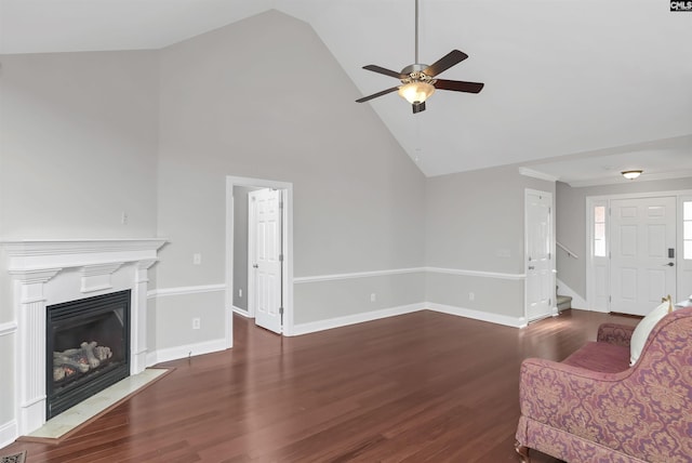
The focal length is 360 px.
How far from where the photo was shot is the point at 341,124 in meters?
5.53

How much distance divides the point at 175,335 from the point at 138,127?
2296 millimetres

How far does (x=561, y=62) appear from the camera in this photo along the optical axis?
3777 mm

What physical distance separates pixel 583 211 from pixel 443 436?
6052 millimetres

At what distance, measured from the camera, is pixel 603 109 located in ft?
13.5

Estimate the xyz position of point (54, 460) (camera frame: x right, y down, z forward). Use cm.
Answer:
(-182, 143, 223)

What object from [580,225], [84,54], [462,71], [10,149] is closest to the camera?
[10,149]

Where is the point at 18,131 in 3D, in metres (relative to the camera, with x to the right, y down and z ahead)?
(-2.41, -0.74, 2.63)

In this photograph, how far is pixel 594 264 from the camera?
671 centimetres

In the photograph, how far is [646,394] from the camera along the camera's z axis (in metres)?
1.75

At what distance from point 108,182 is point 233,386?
2.25 m

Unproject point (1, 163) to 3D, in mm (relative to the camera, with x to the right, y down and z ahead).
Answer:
(-2431, -477, 2521)

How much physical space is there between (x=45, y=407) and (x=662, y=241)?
8.25 meters

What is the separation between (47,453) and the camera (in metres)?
2.29

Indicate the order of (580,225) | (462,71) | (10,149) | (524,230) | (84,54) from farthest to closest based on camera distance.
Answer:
(580,225), (524,230), (462,71), (84,54), (10,149)

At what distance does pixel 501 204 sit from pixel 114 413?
18.4 feet

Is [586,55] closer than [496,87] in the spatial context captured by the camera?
Yes

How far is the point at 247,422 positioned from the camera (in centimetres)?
270

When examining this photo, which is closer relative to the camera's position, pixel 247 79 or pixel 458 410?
pixel 458 410

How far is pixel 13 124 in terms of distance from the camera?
2.60 m

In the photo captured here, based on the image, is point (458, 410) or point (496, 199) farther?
point (496, 199)

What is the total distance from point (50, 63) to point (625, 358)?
197 inches

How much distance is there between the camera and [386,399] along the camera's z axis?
3.09m
